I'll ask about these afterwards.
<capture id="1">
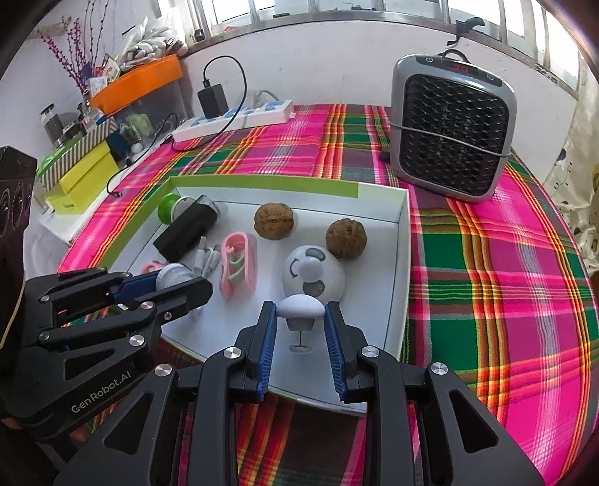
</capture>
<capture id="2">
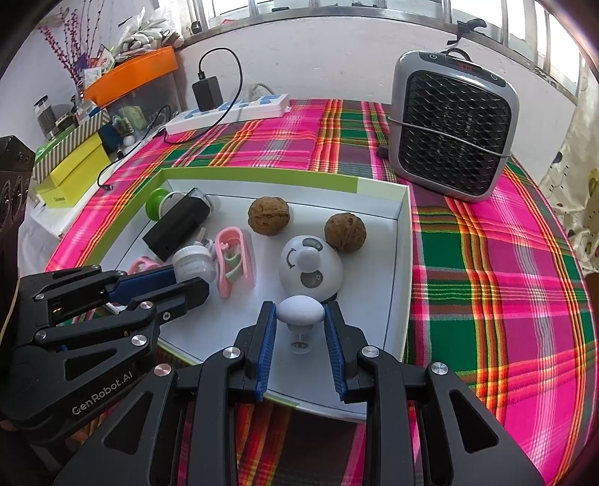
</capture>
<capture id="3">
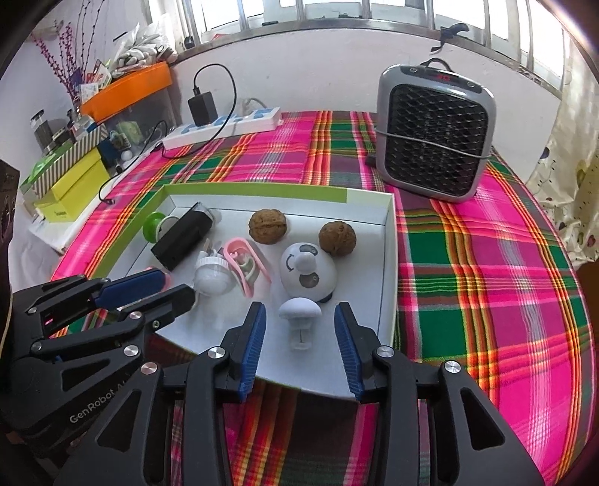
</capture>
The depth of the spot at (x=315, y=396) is 116mm.
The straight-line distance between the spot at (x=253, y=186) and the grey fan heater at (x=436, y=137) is 173mm.
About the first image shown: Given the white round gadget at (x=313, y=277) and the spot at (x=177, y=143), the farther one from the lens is the spot at (x=177, y=143).
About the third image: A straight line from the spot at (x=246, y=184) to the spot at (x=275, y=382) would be 164mm long.
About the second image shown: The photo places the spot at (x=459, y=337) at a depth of 113mm.
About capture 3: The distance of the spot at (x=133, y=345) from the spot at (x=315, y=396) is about 102mm.
